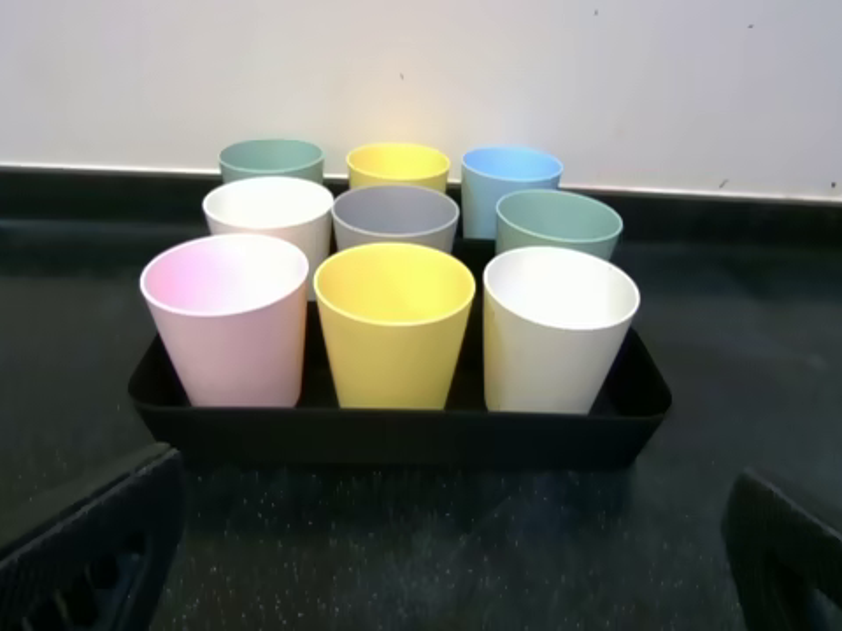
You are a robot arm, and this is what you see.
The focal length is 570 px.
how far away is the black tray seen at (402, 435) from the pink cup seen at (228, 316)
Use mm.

95 millimetres.

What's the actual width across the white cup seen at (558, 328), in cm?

6 centimetres.

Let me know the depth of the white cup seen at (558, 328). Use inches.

9 inches.

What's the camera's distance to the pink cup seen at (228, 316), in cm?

24 centimetres.

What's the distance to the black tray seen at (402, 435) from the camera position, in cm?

27 centimetres.

